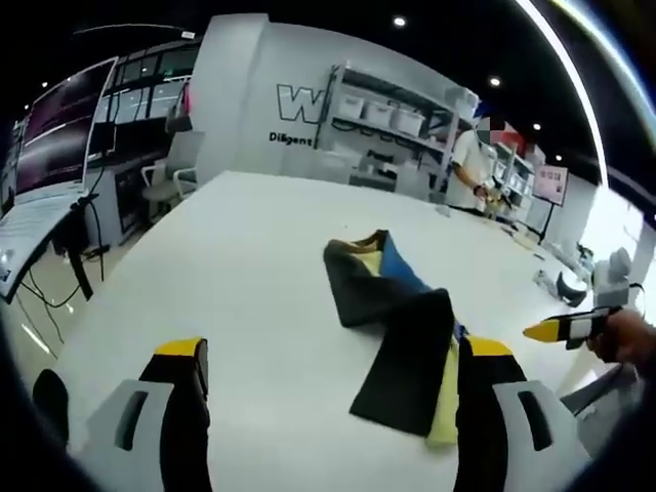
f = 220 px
Query: What's the difference between how far the shelving at pixel 395,113 is and how far the white table at pixel 236,267 is from the camera? Tell me briefly.
Result: Close to 1.64 m.
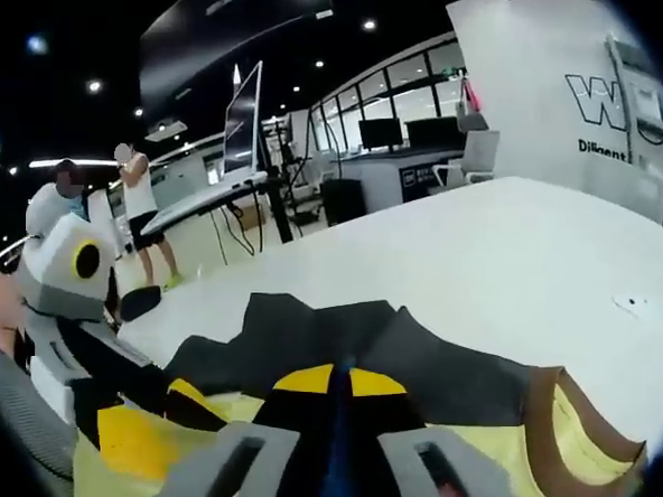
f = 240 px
Query: What's the difference between how far pixel 318,305 is and how far pixel 353,385 is from the camera? Tell me briefly.
Result: Close to 0.15 m.
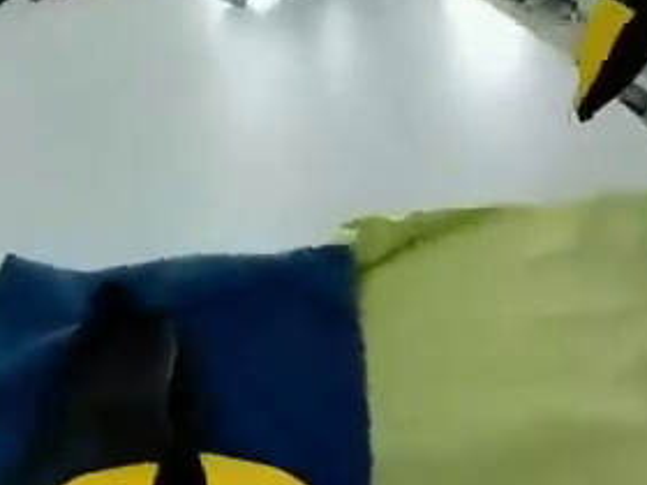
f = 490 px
Query: What's the difference between how far the white table at pixel 188,107 is and how far pixel 320,204 is from the camera? Tell me briefly.
Result: Close to 0.10 m.
